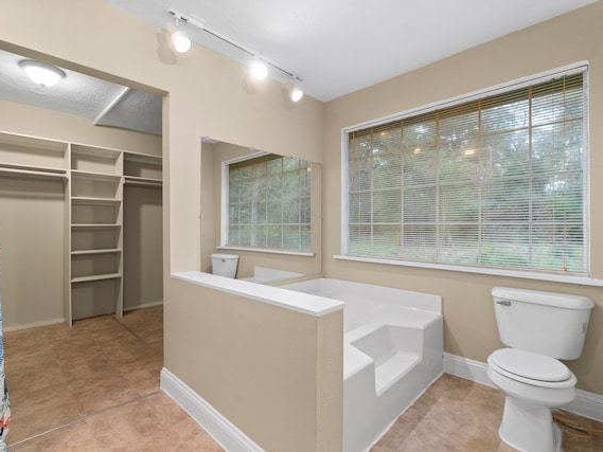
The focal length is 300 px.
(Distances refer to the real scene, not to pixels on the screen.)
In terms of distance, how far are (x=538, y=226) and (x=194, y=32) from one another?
2712 mm

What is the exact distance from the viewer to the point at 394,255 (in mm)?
2745

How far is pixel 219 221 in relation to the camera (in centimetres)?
235

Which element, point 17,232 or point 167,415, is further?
point 17,232

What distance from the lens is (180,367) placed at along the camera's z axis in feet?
6.42

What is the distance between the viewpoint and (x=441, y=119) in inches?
98.1

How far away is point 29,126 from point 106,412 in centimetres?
317

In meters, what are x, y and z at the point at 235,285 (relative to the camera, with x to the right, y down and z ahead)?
(-0.36, 0.33, 1.64)

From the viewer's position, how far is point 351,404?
1.44 meters

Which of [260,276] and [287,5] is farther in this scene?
[260,276]

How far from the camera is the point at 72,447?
154cm

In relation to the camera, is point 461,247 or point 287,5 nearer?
point 287,5

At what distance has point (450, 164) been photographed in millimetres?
2420

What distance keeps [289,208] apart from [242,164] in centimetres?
66

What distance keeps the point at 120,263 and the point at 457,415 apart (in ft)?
12.4

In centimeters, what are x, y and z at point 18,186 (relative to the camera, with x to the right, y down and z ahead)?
(-310, -43, 323)

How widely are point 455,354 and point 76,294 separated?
13.5 ft

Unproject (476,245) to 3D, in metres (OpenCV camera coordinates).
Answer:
(1.35, 0.15, 2.32)

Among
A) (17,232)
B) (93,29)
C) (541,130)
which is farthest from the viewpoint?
(17,232)

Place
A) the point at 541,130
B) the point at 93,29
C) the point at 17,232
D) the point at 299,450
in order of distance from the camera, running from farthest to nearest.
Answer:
the point at 17,232
the point at 541,130
the point at 93,29
the point at 299,450

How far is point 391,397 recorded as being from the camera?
1.78 m

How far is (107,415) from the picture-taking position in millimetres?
1794

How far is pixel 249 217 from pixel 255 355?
1.40 meters
